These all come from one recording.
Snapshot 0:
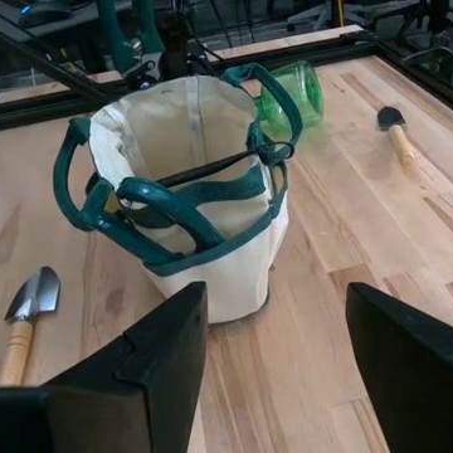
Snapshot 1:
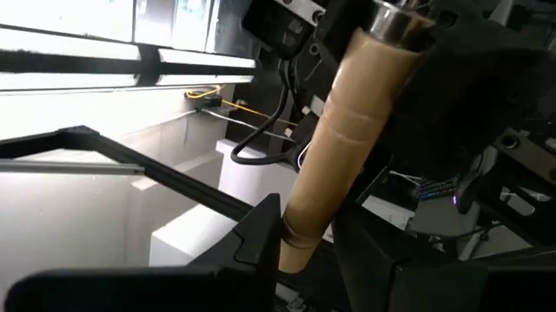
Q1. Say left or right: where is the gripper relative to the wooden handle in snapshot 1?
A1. Left.

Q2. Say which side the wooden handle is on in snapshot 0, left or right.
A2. Right.

